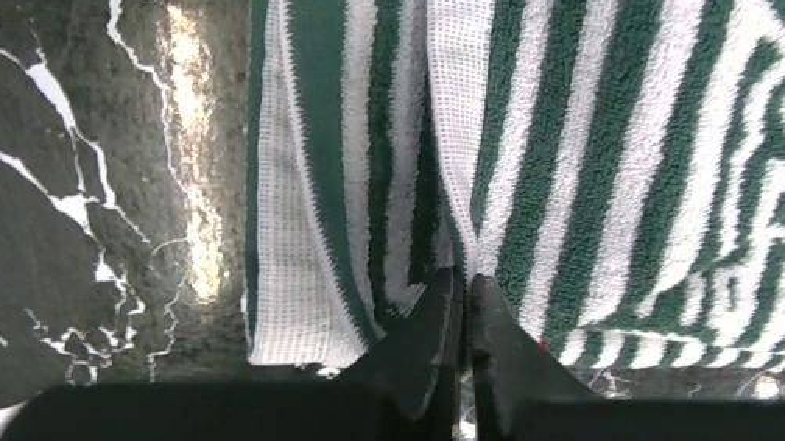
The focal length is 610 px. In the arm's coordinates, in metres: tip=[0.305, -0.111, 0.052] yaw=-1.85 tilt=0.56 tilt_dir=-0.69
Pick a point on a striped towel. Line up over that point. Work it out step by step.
Striped towel: at (647, 78)
Spot straight below the gripper: (469, 291)
Gap right in the image ≈ 0.046 m
Gap up in the image ≈ 0.050 m
Image right, in the arm's axes = (cos(yaw), sin(yaw)) = (cos(-1.85), sin(-1.85)) = (-0.276, -0.961)
Image up, in the arm's axes = (-sin(yaw), cos(yaw)) = (0.961, -0.276)
Move = gap right · image right + gap up · image up = 0.046 · (-0.276, -0.961) + 0.050 · (0.961, -0.276) = (0.035, -0.058) m
Goal = tip + move = (0.305, -0.111) + (0.035, -0.058) = (0.340, -0.169) m
Length of the move = √(0.035² + (-0.058)²) = 0.068 m
Lined up before the move (within 0.02 m)? 0.068 ≥ 0.02, so no
